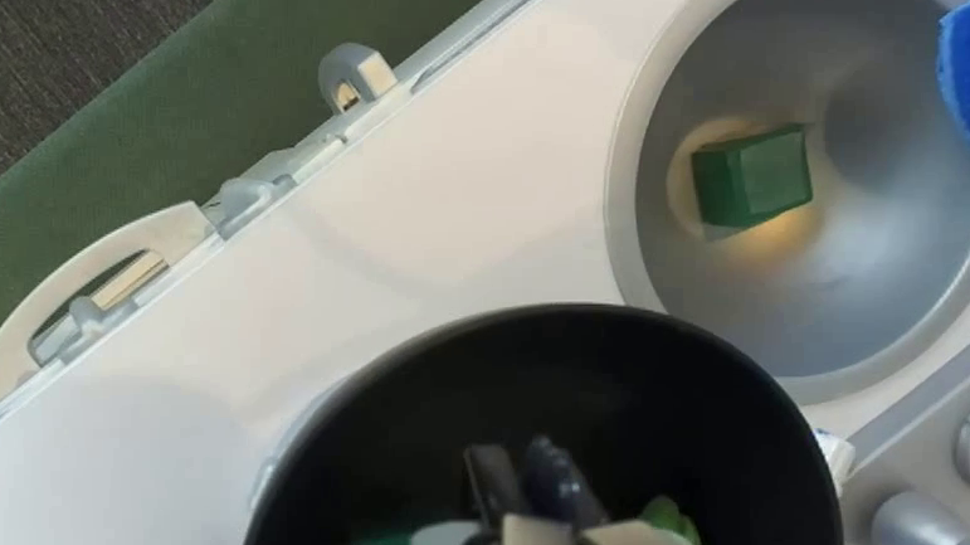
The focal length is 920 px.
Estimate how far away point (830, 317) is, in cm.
36.6
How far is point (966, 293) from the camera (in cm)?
35.2
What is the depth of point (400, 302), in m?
0.311
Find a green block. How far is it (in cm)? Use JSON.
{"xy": [750, 171], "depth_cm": 36.3}
